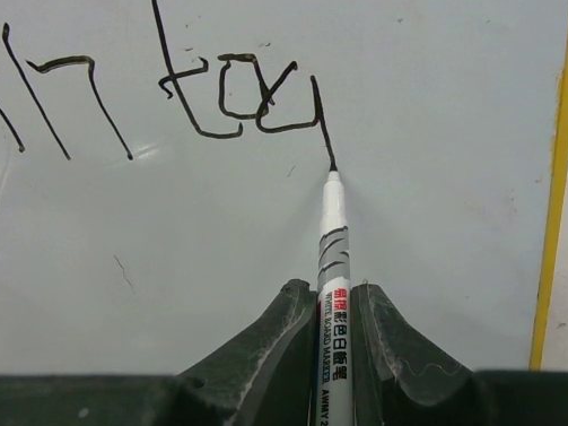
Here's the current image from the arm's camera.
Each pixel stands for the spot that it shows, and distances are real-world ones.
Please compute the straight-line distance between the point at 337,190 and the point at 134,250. around 91 mm
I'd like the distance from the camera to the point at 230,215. around 200 mm
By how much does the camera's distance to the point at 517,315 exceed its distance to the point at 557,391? around 182 mm
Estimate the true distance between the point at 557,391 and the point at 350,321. around 96 mm
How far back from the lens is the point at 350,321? around 123 mm
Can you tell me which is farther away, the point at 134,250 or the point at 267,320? the point at 134,250
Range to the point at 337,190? around 182 mm
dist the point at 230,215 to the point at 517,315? around 135 mm
